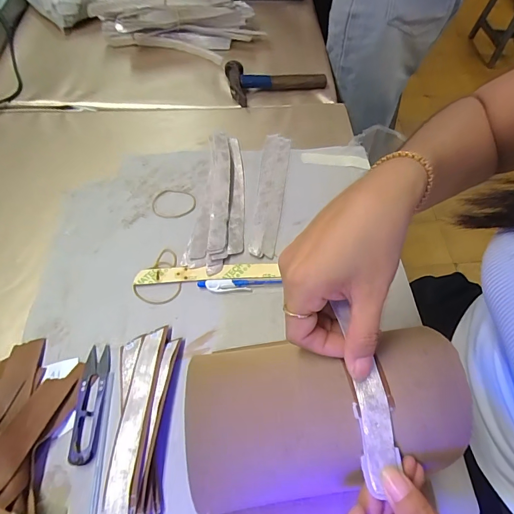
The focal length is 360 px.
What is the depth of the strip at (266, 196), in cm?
46.4
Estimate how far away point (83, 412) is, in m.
0.32
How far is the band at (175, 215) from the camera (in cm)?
44.8
